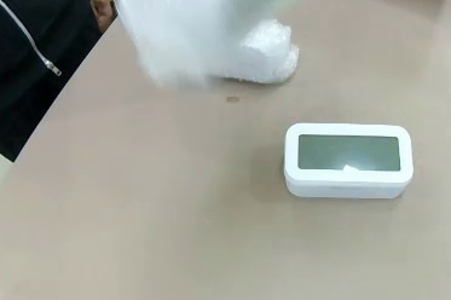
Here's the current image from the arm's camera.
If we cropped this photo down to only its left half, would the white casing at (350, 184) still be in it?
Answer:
no
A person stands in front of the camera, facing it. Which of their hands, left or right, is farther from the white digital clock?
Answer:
right
